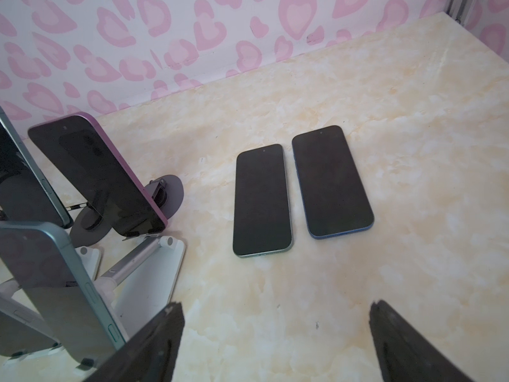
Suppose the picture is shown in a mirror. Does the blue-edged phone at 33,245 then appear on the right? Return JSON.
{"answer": "yes"}
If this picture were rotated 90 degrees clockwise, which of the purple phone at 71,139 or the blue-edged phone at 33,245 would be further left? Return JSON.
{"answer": "the blue-edged phone"}
